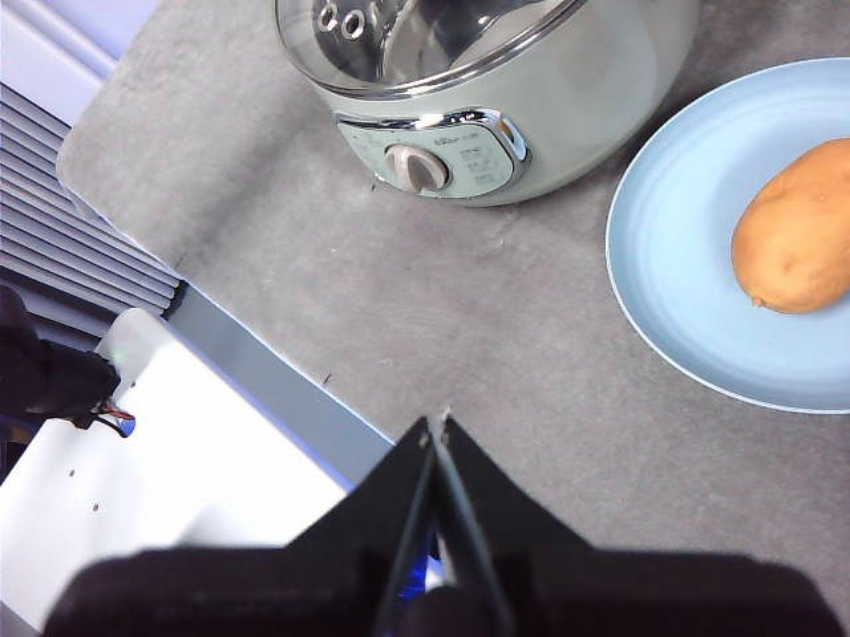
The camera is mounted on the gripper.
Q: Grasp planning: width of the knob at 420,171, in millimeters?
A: 39mm.
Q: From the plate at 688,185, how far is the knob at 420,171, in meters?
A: 0.161m.
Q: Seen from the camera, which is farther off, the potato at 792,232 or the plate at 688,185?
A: The plate.
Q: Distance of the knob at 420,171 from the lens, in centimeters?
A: 35.3cm.
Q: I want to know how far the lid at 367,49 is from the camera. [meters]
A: 0.404m.
